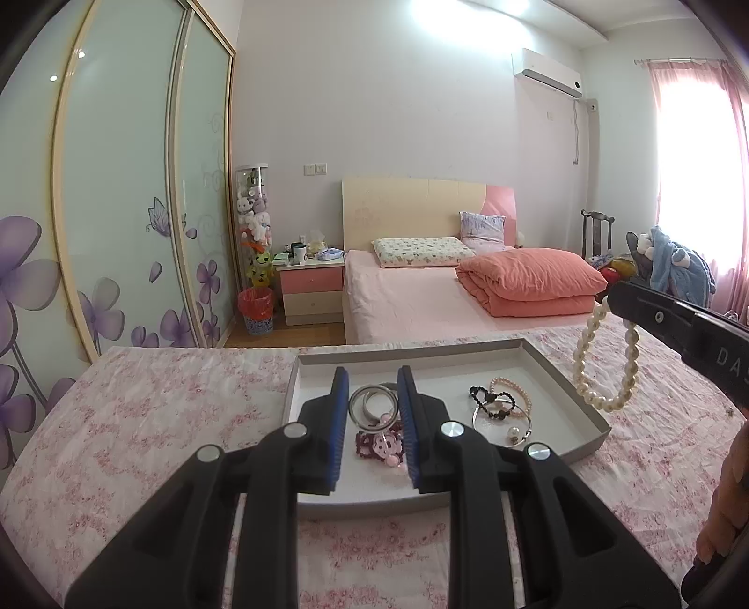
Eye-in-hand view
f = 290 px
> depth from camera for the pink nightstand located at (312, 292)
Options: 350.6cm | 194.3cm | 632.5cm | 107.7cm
194.3cm
